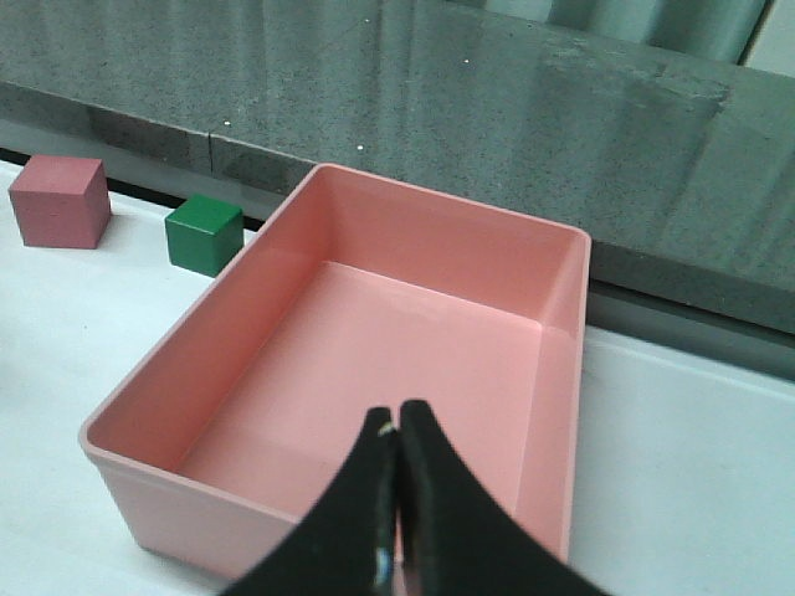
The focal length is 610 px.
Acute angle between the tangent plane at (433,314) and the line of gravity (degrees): 89
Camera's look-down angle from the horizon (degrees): 40
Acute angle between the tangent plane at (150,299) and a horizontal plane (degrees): 0
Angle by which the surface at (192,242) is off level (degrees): 90
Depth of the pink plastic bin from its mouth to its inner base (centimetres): 9.6
